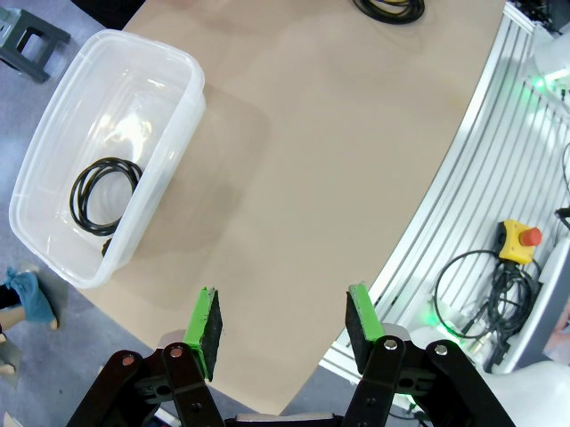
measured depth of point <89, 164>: 45.9 centimeters
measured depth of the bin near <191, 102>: 37.1 centimeters
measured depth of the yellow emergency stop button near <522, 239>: 52.9 centimeters
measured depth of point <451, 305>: 60.2 centimeters
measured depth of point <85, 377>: 137.1 centimeters
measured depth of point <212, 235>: 46.8 centimeters
